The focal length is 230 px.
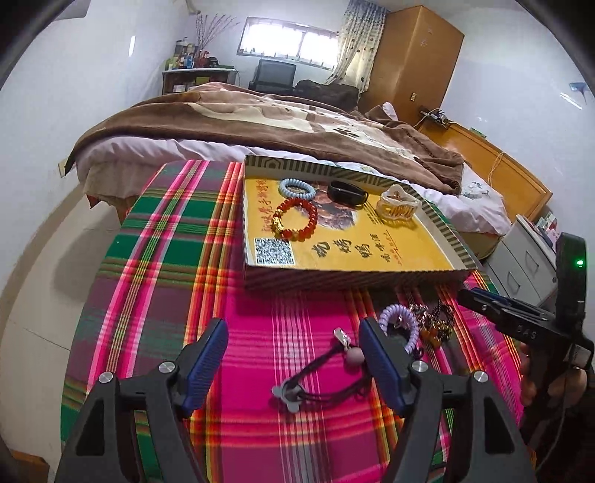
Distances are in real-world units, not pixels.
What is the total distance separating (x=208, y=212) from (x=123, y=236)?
0.351 ft

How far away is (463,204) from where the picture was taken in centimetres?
74.0

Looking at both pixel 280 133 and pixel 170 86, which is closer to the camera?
pixel 280 133

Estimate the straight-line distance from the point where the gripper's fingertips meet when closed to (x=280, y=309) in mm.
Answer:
61

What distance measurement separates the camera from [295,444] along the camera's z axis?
115mm

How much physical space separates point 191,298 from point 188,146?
1.562ft

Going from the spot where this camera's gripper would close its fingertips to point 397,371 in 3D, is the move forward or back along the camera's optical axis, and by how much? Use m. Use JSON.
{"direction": "back", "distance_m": 0.059}

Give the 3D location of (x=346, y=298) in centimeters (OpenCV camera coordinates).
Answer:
(4.9, 3.7, 21.4)

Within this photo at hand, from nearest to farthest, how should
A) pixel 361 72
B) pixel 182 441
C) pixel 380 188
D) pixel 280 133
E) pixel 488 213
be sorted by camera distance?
pixel 182 441 → pixel 380 188 → pixel 280 133 → pixel 488 213 → pixel 361 72

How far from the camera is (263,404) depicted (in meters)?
0.13

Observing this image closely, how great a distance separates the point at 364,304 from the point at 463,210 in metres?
0.82

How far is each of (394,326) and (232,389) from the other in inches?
6.08

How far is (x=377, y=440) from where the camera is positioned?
12.3 centimetres

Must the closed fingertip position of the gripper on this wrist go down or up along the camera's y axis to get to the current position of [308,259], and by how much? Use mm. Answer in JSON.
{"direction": "up", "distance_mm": 35}

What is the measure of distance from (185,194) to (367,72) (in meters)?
2.74

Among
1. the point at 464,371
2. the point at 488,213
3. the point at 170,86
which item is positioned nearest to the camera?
the point at 464,371

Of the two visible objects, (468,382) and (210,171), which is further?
(210,171)

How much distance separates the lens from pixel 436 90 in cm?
142.1

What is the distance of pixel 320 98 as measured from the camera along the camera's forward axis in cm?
185.9

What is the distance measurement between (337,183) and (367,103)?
238.8cm

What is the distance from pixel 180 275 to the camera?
188mm

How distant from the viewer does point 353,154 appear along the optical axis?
717mm

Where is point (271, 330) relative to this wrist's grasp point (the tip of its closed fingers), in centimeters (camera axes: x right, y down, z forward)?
(-1.8, 2.1, 4.4)

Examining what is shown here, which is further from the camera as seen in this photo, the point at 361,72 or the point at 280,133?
the point at 361,72

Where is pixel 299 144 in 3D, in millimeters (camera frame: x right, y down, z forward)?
(15, -358, 643)

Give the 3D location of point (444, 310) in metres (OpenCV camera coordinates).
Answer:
(0.183, 0.062, 0.232)

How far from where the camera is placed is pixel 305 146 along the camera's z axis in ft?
2.08
